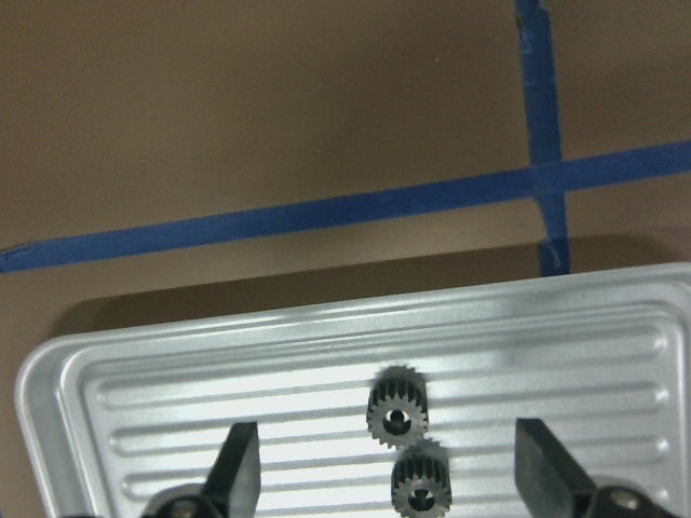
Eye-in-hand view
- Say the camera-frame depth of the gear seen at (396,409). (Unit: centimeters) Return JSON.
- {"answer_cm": 17.3}
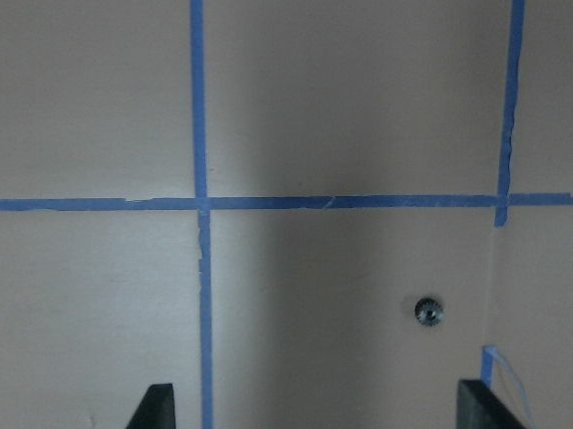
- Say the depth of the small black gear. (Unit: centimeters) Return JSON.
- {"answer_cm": 38.5}
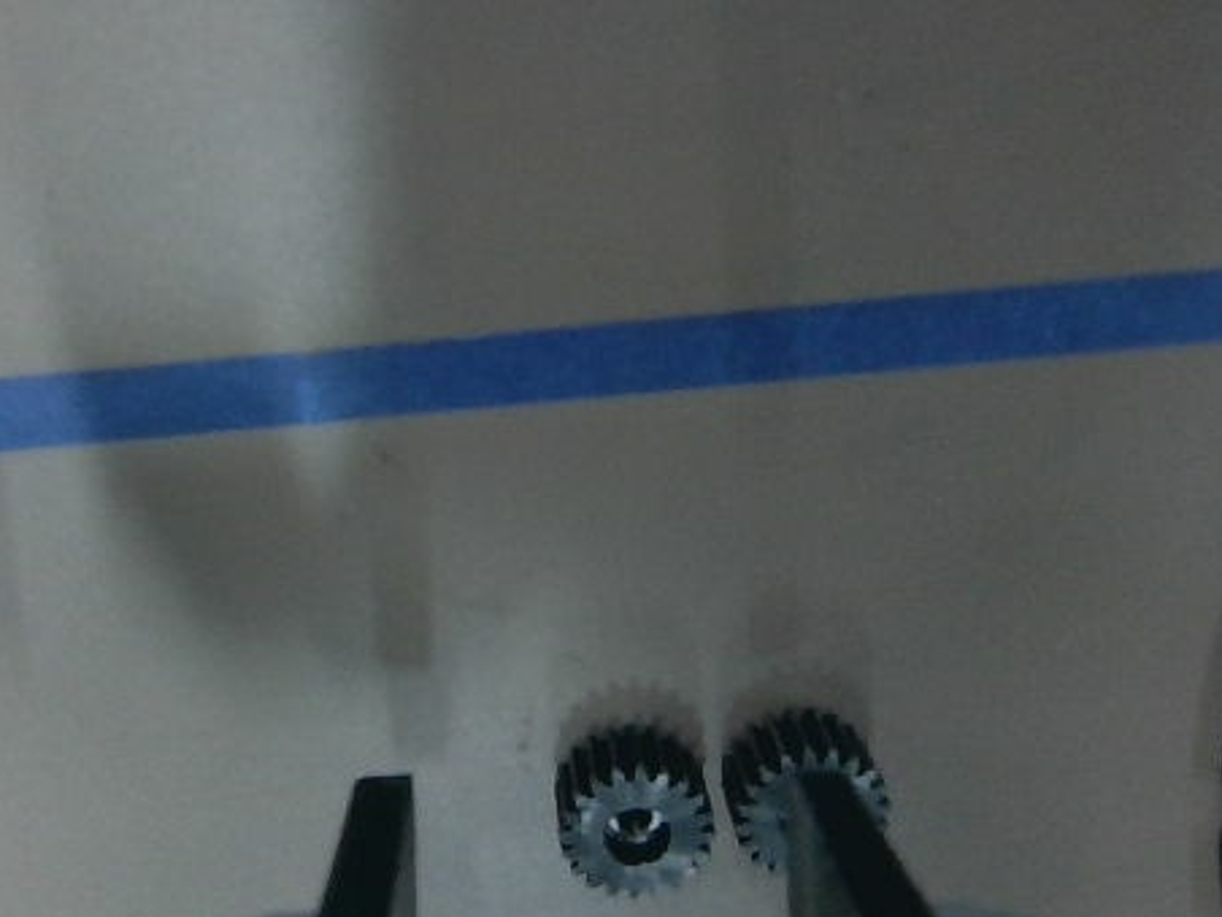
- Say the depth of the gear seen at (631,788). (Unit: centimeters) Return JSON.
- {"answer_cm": 17.5}
